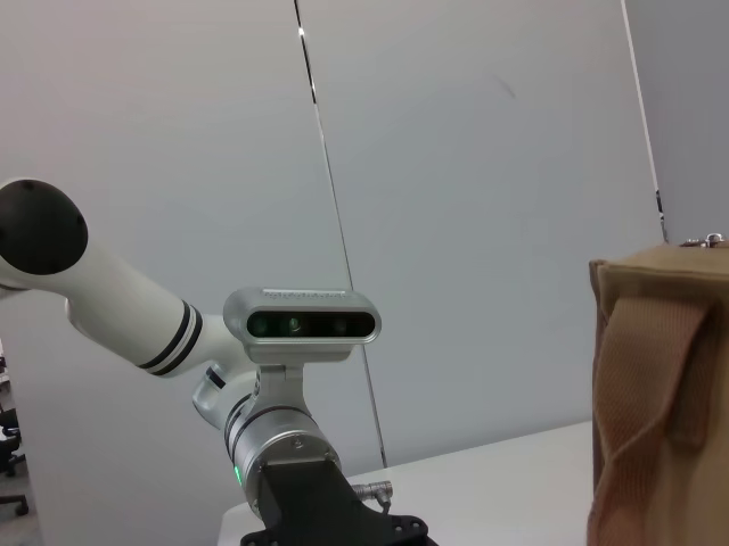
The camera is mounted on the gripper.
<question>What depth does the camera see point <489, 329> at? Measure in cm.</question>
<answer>87 centimeters</answer>
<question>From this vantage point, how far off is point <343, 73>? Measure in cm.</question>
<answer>85 centimeters</answer>
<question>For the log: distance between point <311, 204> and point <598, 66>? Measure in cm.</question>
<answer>41 centimeters</answer>
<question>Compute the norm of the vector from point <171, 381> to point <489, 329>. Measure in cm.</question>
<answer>39 centimeters</answer>
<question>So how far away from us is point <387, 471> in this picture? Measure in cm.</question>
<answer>81 centimeters</answer>
